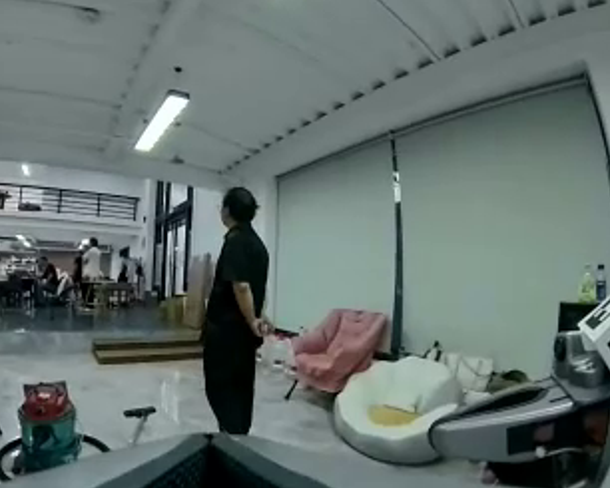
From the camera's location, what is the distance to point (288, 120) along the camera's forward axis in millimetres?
3393

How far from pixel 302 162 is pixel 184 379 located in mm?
2915

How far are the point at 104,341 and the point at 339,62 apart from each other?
4.090 meters

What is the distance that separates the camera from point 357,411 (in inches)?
79.41

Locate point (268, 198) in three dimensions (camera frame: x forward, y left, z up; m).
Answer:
(4.098, 0.477, 0.623)

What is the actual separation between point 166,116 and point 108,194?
3058 millimetres

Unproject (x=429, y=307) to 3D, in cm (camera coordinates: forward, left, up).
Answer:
(262.3, -108.3, -51.6)

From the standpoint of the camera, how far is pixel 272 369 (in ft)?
10.659

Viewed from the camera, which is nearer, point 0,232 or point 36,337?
point 36,337

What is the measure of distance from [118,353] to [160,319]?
1744 millimetres

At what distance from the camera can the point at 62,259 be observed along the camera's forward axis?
153.44 inches

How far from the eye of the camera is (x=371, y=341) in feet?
8.689

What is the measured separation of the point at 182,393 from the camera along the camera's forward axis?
237.0cm

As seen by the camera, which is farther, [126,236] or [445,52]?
[126,236]

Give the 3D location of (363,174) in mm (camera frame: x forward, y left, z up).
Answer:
(3287, -623, 725)

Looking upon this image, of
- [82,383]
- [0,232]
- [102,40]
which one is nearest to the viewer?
[102,40]

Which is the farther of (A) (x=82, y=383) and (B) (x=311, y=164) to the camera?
(B) (x=311, y=164)

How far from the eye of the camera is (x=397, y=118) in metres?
2.873

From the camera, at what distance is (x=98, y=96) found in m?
2.372

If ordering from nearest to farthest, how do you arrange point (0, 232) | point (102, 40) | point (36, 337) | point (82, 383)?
point (102, 40), point (82, 383), point (36, 337), point (0, 232)

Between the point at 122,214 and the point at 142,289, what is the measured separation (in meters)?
1.416

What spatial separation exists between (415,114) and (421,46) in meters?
0.623

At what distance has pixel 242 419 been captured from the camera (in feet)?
4.766
